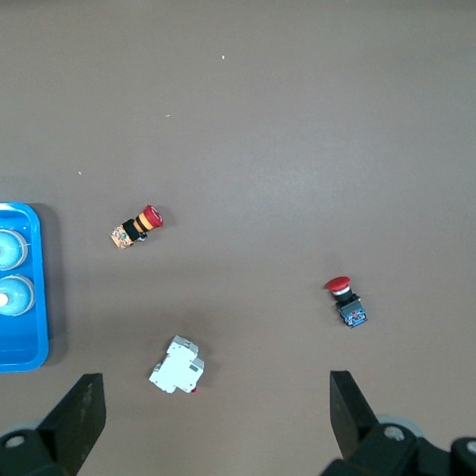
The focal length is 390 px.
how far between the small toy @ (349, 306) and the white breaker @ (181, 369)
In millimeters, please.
283 millimeters.

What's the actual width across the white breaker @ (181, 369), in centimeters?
6.1 centimeters.

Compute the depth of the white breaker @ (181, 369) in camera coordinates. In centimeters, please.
59.8 centimeters.

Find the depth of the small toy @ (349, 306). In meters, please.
0.614 meters.

